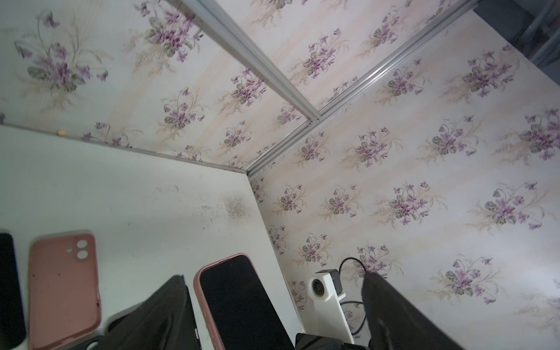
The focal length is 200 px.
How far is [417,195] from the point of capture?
64.2 cm

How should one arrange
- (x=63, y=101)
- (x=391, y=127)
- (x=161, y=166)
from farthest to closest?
(x=391, y=127) > (x=161, y=166) > (x=63, y=101)

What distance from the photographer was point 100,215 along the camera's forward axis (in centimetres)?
39.1

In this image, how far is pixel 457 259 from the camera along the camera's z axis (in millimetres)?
575

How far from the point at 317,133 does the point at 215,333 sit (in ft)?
2.482

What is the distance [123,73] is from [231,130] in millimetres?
336

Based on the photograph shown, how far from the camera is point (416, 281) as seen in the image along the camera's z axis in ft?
2.020

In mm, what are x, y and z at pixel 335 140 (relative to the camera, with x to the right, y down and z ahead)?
(240, -124, 795)

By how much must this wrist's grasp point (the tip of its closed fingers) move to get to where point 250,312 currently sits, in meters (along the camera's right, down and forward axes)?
(-0.027, 0.086, 0.109)

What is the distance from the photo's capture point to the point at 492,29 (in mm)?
586

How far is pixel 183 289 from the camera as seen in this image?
92 millimetres

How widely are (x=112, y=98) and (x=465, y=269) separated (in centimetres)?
100.3

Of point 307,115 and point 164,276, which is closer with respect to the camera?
point 164,276

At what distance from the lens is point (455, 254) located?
0.577m

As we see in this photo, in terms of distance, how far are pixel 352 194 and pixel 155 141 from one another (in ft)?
2.231

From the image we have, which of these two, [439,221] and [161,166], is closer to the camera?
[161,166]

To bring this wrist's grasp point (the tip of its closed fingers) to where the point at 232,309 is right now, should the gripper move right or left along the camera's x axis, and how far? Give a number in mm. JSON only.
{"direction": "left", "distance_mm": 43}

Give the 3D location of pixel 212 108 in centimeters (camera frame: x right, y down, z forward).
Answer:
(-19.0, -17.9, 58.7)

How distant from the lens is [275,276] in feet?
2.317

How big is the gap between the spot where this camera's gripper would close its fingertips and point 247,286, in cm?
14.7

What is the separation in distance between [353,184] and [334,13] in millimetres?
509

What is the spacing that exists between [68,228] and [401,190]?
2.799ft

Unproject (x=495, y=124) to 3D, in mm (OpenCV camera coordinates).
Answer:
(634, -130, 566)

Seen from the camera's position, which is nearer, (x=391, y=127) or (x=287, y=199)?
(x=391, y=127)

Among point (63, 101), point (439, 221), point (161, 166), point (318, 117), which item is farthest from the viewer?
point (318, 117)

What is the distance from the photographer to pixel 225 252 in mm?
587

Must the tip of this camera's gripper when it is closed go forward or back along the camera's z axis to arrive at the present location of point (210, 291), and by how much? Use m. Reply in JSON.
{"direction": "forward", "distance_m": 0.098}
